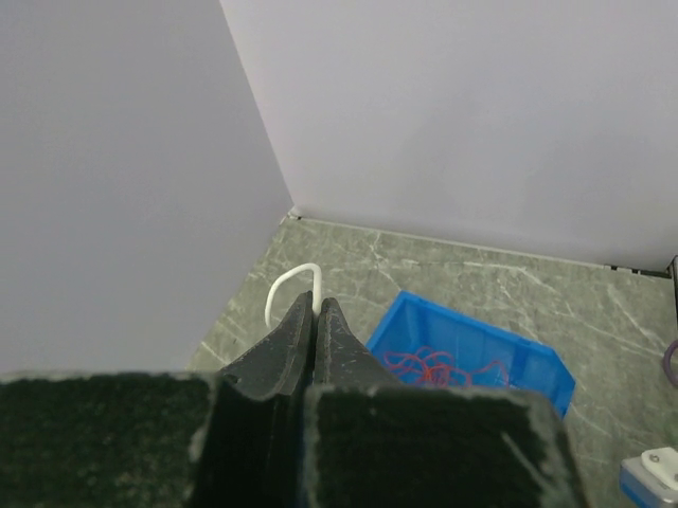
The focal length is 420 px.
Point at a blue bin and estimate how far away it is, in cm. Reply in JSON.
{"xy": [500, 359], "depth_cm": 53.8}
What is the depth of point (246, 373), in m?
0.08
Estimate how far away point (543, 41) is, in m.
0.51
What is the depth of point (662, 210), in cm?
60.2
